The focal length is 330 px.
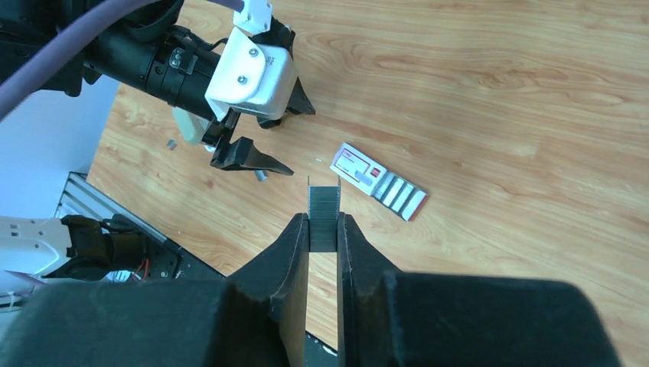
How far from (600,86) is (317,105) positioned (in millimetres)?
313

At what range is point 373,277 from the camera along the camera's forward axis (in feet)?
0.25

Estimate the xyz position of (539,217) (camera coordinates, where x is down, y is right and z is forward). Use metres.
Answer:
(0.036, 0.218, 0.324)

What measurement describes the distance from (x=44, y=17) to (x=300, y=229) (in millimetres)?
227

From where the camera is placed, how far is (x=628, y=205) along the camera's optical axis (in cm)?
29.5

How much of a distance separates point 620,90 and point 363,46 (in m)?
0.28

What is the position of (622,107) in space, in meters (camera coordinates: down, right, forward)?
(-0.070, 0.284, 0.307)

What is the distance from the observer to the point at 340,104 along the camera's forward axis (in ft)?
1.46

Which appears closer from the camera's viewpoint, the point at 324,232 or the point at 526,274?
the point at 324,232

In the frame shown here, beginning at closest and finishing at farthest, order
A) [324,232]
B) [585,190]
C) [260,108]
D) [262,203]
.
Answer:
[324,232]
[260,108]
[585,190]
[262,203]

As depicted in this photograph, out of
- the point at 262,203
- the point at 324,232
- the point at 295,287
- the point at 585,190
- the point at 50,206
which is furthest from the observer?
the point at 50,206

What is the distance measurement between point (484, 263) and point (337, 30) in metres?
0.35

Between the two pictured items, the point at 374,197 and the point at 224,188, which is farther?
the point at 224,188

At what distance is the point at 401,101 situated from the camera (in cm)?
40.5

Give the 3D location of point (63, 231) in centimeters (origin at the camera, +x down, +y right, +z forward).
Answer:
(6.8, -35.2, 44.4)

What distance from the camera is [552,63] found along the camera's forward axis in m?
0.34

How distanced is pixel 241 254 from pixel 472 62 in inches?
15.60

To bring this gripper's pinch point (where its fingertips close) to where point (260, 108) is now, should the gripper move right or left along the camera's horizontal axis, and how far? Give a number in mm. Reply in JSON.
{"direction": "left", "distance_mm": 33}

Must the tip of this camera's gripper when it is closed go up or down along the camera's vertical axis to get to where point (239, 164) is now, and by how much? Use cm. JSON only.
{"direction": "up", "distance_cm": 3.2}

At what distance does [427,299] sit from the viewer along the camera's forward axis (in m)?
0.03

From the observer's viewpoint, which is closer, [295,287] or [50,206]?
[295,287]

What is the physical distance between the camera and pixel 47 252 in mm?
412

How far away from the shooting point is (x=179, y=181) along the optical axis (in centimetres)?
56.6

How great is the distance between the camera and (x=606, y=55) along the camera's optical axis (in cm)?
31.7

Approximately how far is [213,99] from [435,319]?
21.1 cm

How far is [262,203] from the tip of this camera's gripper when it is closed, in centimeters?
34.0

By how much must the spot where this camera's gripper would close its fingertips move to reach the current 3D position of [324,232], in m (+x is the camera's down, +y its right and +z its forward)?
(0.002, 0.007, -0.018)
